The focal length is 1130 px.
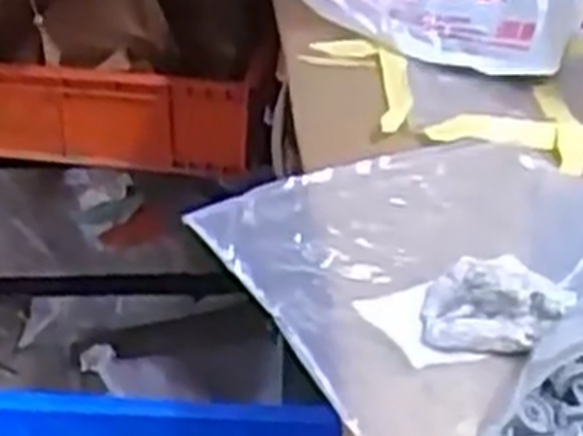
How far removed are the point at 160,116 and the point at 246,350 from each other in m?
0.408

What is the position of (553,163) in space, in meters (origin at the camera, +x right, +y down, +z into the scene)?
(0.157, -0.032, 0.696)

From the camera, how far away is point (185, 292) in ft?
4.978

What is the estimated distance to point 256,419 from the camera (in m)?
0.804

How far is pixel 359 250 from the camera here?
602 mm

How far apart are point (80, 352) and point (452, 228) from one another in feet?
3.646

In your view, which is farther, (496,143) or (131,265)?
(131,265)

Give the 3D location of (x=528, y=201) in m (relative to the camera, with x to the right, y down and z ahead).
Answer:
(0.132, -0.009, 0.644)

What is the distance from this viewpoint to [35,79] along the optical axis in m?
1.264

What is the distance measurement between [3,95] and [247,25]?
0.291 metres

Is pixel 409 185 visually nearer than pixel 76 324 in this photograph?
Yes

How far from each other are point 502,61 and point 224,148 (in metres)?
0.573

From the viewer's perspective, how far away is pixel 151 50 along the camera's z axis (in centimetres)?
131.9

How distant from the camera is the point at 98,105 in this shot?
1266 millimetres

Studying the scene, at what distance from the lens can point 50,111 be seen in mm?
1289

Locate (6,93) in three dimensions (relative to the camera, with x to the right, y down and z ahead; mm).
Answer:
(-328, -143, 1285)

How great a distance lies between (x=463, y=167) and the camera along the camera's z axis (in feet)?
2.199

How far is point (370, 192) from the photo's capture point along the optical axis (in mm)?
634

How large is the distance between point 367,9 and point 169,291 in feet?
2.528

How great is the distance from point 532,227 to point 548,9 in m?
0.205
